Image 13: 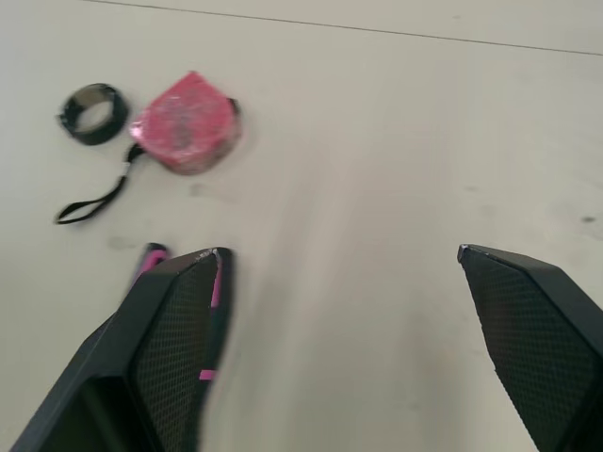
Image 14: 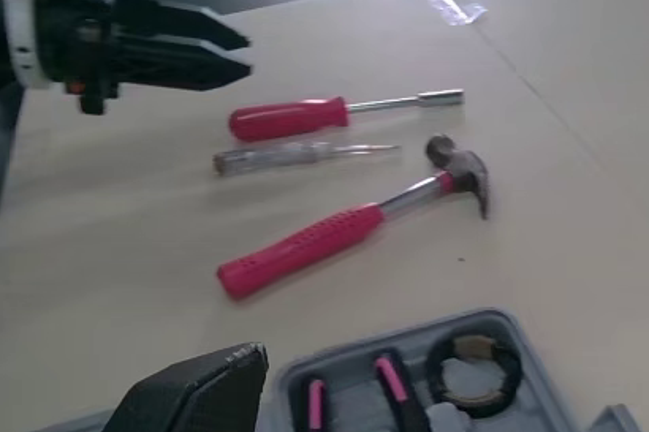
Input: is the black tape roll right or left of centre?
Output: right
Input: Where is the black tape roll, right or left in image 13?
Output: left
